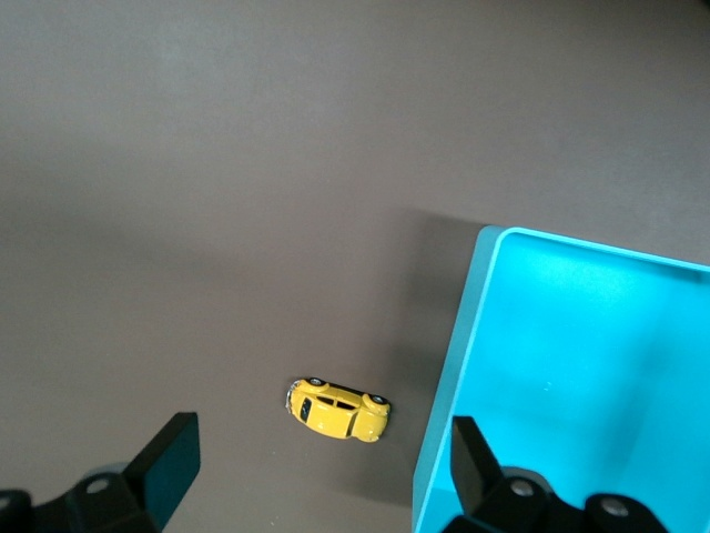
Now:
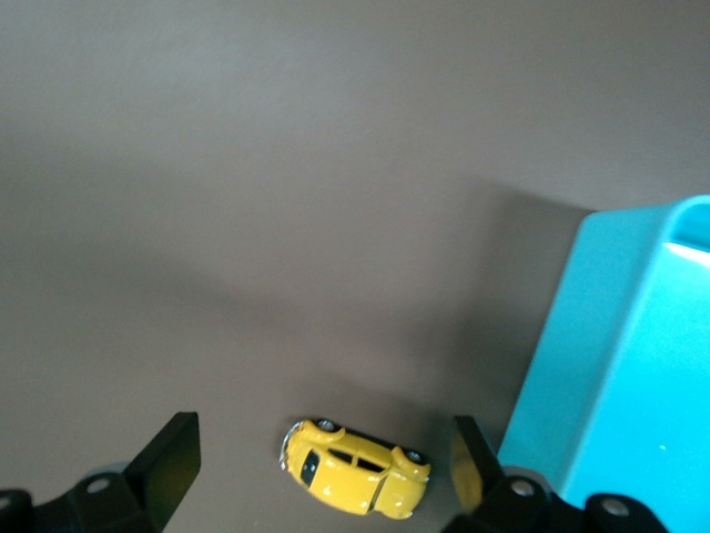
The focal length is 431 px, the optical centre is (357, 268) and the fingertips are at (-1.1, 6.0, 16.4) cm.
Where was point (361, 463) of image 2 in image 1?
[340, 404]
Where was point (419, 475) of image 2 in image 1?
[381, 411]
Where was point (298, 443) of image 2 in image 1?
[297, 394]
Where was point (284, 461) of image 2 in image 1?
[289, 407]
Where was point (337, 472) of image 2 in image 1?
[325, 411]
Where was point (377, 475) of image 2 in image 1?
[351, 412]
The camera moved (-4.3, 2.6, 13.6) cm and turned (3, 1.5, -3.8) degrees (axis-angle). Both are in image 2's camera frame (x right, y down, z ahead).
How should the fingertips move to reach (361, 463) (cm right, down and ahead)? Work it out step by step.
Match in image 1: (340, 404)
Lens distortion: small
With the camera's turn undone = (340, 404) rotated by (-3, -1.5, 3.8) degrees = (318, 428)
Disparity in x = 318 - 361 = -43 px
Pixels from centre = 318 - 357 = -39 px
Depth = (focal length * move right - pixels from centre * move ahead) / disparity = (431 * (-4.3) - (-39) * 13.6) / (-43) = (-1853.3 - (-530.4)) / (-43) = -1322.9 / (-43) = 30.8 cm
Right of the camera = (x - centre x) * depth / focal length = (361 - 357) * 30.8 / 431 = 0.3 cm
Down from the camera = (y - centre y) * depth / focal length = (463 - 268) * 30.8 / 431 = 13.9 cm
Offset = (right, down, depth) - fingertips = (0.3, 13.9, 30.8) - (-1.1, 6.0, 16.4) = (1.4, 7.9, 14.4) cm
Between the fingers? no
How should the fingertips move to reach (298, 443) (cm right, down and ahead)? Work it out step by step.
Match in image 1: (297, 394)
Lens distortion: small
With the camera's turn undone = (297, 394) rotated by (-3, -1.5, 3.8) degrees = (275, 415)
Disparity in y = 415 - 443 = -28 px
Pixels from centre = 415 - 268 = 147 px
Depth = (focal length * move down - pixels from centre * move ahead) / disparity = (431 * 2.6 - 147 * 13.6) / (-28) = (1120.6 - 1999.2) / (-28) = -878.6 / (-28) = 31.4 cm
Right of the camera ≈ -4.3 cm
Down from the camera ≈ 12.9 cm
Offset = (right, down, depth) - fingertips = (-4.3, 12.9, 31.4) - (-1.1, 6.0, 16.4) = (-3.2, 6.9, 15.0) cm
Between the fingers? no
